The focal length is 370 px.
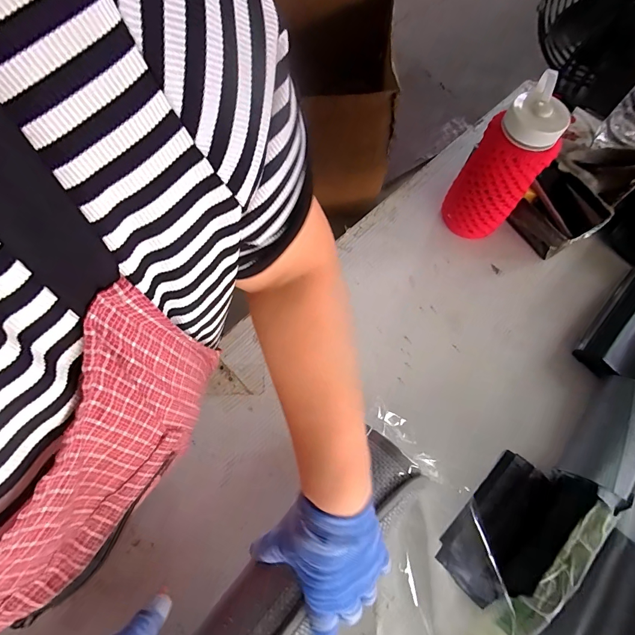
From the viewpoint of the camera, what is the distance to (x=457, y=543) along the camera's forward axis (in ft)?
1.432

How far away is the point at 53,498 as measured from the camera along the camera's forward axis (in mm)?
172

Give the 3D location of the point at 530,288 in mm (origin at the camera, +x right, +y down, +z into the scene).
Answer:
(334, -45, 575)

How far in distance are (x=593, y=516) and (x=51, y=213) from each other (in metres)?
0.603

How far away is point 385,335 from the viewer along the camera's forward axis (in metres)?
0.537

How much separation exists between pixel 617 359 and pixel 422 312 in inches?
10.37

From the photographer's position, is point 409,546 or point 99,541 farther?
point 409,546

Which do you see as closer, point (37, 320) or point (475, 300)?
point (37, 320)

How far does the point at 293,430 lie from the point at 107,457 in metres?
0.140

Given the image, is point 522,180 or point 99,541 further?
point 522,180

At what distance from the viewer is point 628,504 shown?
0.448 m

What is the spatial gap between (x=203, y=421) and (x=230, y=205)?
14.73 inches

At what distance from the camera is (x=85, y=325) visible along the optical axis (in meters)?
0.162

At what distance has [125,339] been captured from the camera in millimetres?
185

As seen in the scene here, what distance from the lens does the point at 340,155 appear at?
1325 mm

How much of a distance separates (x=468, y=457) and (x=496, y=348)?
165mm

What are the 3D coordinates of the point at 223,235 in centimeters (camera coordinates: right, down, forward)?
(-4.9, -4.3, 19.1)

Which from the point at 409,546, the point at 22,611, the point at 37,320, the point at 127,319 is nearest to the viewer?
the point at 37,320

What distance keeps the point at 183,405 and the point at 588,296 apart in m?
0.604

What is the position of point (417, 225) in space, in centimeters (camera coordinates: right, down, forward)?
(16.4, -15.1, 60.2)

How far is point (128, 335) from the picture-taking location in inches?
7.34

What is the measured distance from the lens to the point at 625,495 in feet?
1.435

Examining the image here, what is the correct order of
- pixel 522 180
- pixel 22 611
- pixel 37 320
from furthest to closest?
pixel 522 180, pixel 22 611, pixel 37 320
